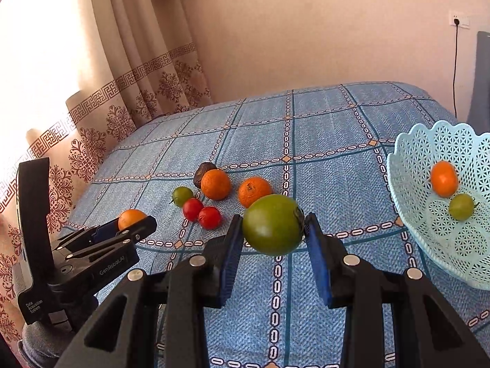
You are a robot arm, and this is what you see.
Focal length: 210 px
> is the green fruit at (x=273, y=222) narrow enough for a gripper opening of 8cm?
yes
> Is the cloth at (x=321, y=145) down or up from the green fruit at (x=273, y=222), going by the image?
up
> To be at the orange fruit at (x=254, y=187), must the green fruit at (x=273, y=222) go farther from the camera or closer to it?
farther
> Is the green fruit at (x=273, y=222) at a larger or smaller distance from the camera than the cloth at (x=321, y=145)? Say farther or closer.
closer
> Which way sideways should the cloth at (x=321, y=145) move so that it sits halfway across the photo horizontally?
left
